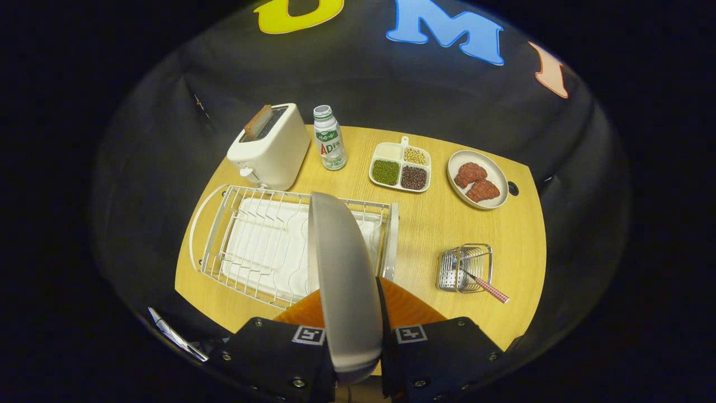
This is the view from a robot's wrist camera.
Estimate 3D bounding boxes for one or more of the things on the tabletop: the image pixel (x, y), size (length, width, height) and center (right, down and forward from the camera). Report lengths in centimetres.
- white green bottle: [329, 141], [4.8, 4.7, 19.0], [-6.0, -14.5, 38.2] cm
- white plate: [495, 175], [20.1, 19.1, 2.4], [32.8, -7.5, 41.5] cm

